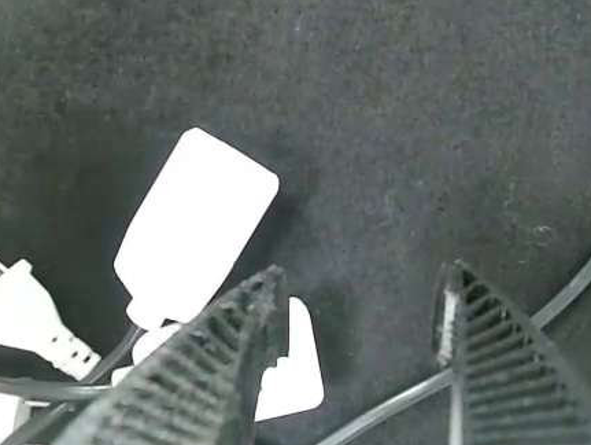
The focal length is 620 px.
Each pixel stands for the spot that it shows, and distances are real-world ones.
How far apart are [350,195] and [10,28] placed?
119 millimetres

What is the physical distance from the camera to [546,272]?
186 mm

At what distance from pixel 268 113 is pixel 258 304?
88 mm

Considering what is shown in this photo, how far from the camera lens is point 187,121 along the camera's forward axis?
19.6 cm

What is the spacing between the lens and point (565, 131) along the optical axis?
18.7 cm

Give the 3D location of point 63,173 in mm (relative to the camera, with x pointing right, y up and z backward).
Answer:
(-72, 15, -199)

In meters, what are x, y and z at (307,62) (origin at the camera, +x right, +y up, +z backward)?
(0.004, 0.050, -0.194)

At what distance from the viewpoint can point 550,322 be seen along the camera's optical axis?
0.18 meters

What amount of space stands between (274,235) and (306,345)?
3.5 centimetres

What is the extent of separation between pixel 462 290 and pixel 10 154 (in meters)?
0.15

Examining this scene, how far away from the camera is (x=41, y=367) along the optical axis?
19.7cm

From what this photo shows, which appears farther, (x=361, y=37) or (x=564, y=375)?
(x=361, y=37)

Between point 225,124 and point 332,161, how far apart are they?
0.04 metres

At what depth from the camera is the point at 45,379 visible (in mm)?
196

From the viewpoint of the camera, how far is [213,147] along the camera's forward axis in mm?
178

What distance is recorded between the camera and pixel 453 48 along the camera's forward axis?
19.0cm

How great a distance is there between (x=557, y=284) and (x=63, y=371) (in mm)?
152

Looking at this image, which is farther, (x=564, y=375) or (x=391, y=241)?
(x=391, y=241)

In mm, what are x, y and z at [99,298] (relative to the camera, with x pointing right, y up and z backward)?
(-60, -23, -196)

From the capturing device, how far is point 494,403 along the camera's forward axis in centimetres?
9.2

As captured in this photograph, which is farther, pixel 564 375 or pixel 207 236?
pixel 207 236
